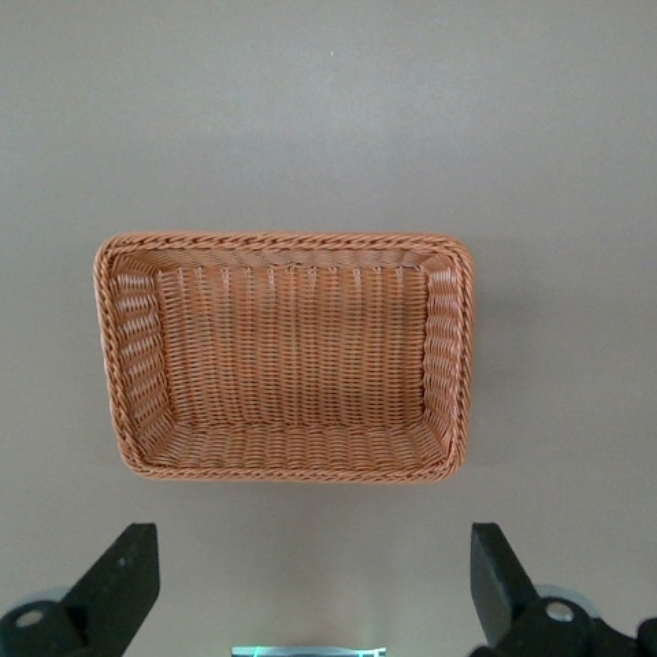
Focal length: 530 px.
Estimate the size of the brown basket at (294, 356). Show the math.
Physical span ≈ 33.7 cm
Edges: (104, 357), (470, 357)
Apparent span = 470 - 104 = 366 px
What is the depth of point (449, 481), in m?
0.589
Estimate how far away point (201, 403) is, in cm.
56.8
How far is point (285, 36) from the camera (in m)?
0.479
